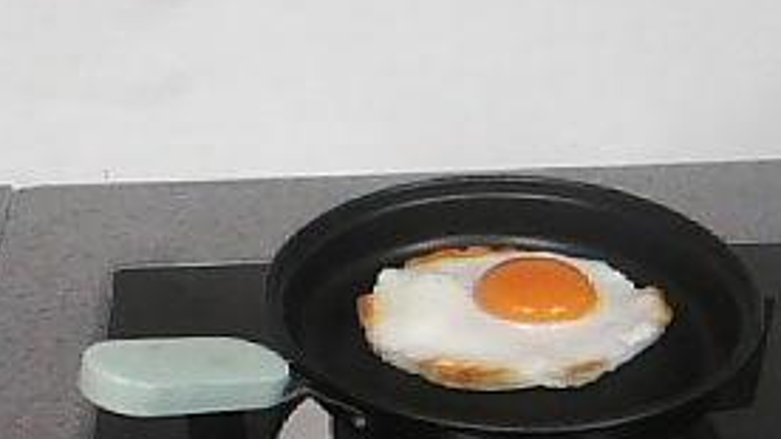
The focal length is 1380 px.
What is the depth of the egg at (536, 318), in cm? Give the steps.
True span ~ 10.5 cm
Endpoints: (360, 318), (669, 318)
Apparent span = 669 - 360 = 309 px
Distance from the camera = focal length * true span / apparent span = 1380 * 10.5 / 309 = 46.9 cm
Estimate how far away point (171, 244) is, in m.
0.691
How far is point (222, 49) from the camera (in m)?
0.717
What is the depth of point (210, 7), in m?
0.705
